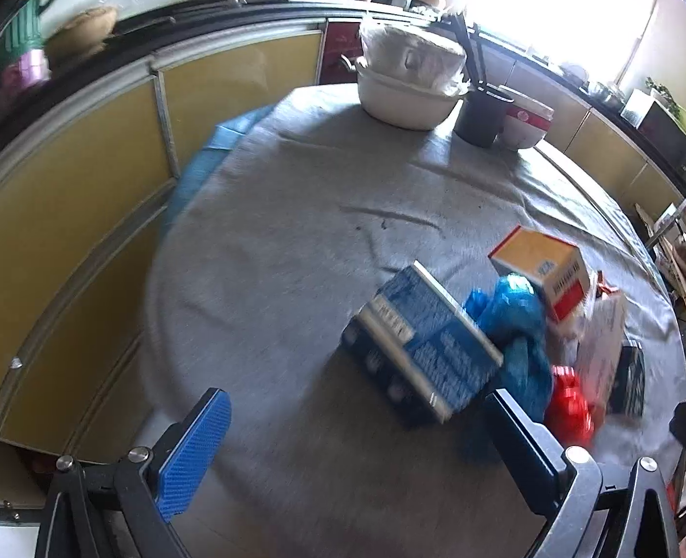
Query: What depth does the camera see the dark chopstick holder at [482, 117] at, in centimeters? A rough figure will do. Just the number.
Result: 40
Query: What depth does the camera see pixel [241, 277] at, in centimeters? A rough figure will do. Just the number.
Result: 23
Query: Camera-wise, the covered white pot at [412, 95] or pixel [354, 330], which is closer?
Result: pixel [354, 330]
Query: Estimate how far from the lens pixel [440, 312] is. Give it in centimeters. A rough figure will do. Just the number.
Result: 18
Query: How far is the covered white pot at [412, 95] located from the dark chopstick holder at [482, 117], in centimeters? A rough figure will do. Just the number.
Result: 14
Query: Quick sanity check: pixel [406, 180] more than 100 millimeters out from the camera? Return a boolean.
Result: True
